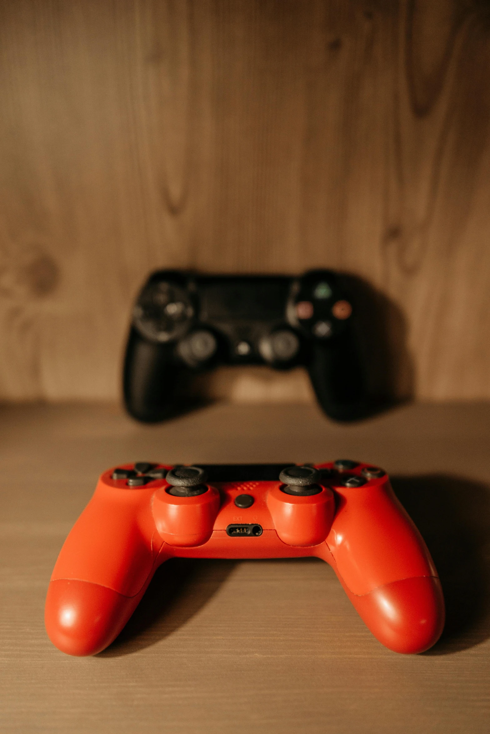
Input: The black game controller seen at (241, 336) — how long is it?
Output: close to 157 mm
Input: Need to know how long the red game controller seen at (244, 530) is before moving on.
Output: around 141 mm
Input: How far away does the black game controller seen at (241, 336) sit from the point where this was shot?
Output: That's 424 mm.
